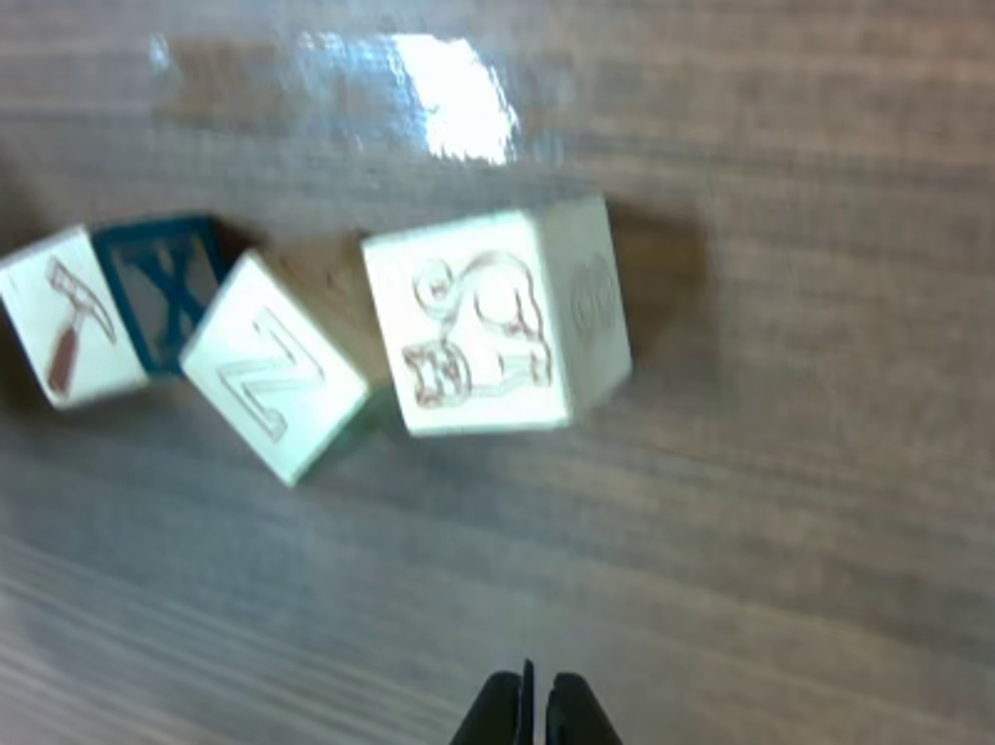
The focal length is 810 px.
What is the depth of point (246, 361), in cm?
13.6
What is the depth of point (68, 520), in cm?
22.2
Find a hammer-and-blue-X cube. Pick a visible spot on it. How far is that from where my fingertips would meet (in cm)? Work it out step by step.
Where the fingertips would meet: pixel (536, 710), depth ≈ 9.5 cm
Hammer-and-blue-X cube: pixel (107, 289), depth ≈ 14.4 cm
Ahead = object depth - fingertip depth = 14.4 - 9.5 = 4.9 cm
Right of the fingertips ≈ -7.7 cm
Down from the fingertips ≈ -5.7 cm
Total distance = √(ahead² + right² + down²) = √(4.9² + (-7.7)² + (-5.7)²) = 10.8 cm
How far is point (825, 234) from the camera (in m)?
0.123
